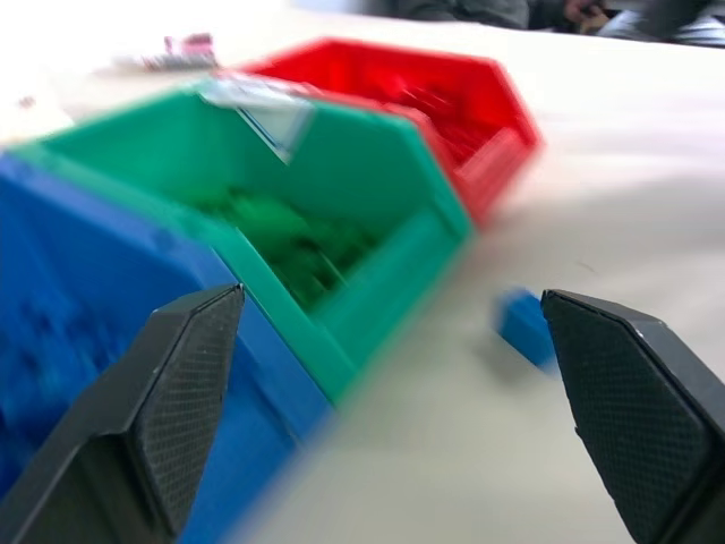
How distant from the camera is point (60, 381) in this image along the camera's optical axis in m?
0.180

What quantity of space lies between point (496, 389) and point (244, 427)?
4.31 inches

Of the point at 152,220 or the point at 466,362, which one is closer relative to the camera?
the point at 152,220

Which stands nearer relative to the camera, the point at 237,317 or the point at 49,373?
the point at 237,317

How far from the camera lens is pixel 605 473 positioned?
7.7 centimetres

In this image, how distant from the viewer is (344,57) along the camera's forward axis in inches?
13.46

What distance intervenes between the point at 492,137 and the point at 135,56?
0.524 metres

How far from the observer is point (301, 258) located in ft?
0.752

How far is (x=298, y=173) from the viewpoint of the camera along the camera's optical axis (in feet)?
0.832

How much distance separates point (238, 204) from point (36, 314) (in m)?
0.112

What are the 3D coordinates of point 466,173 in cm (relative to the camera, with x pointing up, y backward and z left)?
(5.5, -24.3, -5.8)

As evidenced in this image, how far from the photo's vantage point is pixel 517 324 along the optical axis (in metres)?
0.196

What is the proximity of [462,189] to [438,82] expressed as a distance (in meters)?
0.131

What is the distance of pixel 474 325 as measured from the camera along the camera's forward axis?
0.216m

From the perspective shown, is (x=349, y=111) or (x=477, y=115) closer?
(x=349, y=111)

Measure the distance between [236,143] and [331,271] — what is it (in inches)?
4.31

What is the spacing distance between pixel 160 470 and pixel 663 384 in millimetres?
72

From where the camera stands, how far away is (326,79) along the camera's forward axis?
33.8 cm

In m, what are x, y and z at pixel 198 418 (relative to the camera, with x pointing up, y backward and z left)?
(-0.025, -0.075, 0.027)

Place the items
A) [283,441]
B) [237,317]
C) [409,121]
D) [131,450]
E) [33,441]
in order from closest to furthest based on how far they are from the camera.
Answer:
[131,450]
[237,317]
[283,441]
[33,441]
[409,121]

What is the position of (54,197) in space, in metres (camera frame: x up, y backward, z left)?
(0.029, -0.170, 0.117)

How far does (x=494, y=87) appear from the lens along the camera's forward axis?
294 mm

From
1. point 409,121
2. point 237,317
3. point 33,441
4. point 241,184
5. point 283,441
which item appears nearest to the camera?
point 237,317
